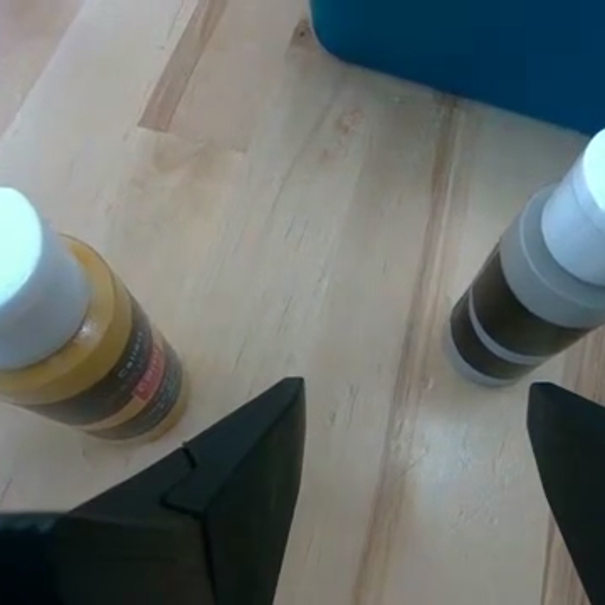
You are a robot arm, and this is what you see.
Query: For alignment with the dark bottle located at column 575, row 252, would you move the gripper left or right?
Result: right
Query: The yellow-brown bottle located at column 12, row 311 sits on which side of the fingers, left or right?
Result: left
Query: Compute the distance along the gripper's forward axis from the finger tips to the dark bottle located at column 575, row 252. Use centimeters.
Result: 1.0 centimeters
Query: Up-down offset from the TCP line to the yellow-brown bottle located at column 12, row 311, per the wrist camera (centimeters)?
Result: up: 2.7 centimeters
